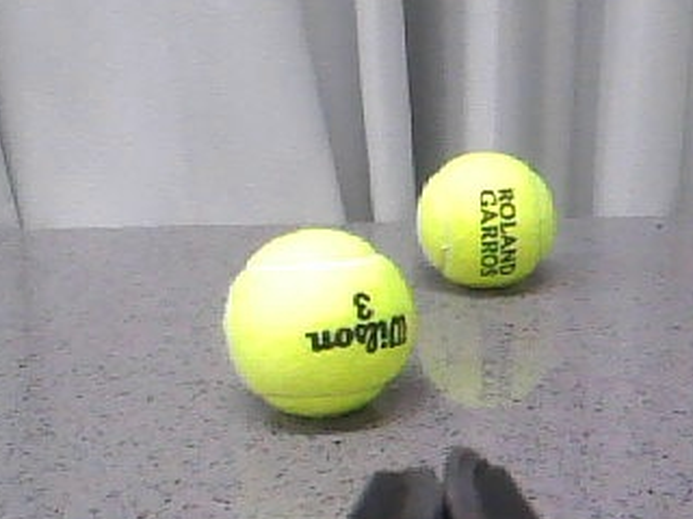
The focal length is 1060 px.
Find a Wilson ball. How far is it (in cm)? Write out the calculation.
Location: (317, 308)
Edge pixels: (224, 323), (414, 323)
Apparent span = 414 - 224 = 190 px
True span: about 6.8 cm
Depth = focal length * true span / apparent span = 1060 * 6.8 / 190 = 37.9 cm
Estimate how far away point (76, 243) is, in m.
0.629
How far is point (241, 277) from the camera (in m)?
0.382
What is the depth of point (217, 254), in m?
0.605
